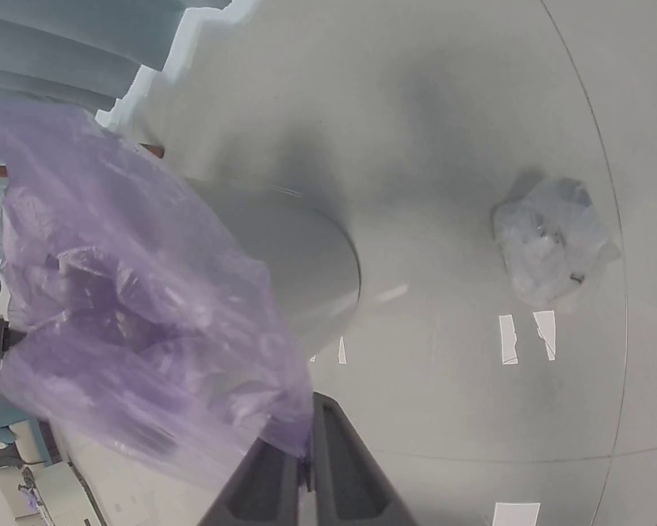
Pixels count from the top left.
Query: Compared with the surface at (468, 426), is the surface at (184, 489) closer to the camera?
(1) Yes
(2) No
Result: 2
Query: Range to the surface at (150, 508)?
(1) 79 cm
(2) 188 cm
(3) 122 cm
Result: 1
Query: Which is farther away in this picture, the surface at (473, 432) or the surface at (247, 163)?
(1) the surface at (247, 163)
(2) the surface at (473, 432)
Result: 1
